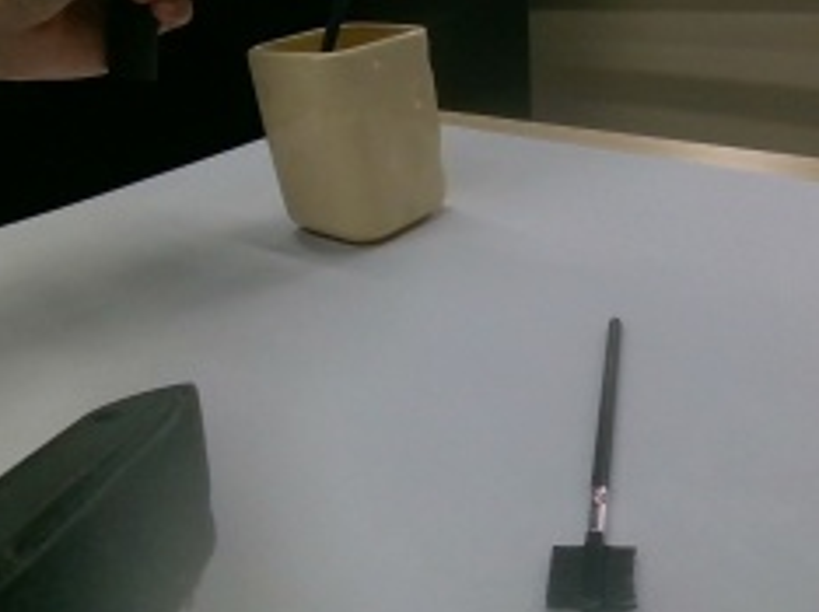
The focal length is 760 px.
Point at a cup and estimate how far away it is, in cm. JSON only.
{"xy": [344, 99], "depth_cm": 40.0}
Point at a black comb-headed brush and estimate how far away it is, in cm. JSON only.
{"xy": [593, 582], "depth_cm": 21.8}
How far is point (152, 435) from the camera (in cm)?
7.4
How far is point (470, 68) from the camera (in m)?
1.408
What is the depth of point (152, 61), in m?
0.399
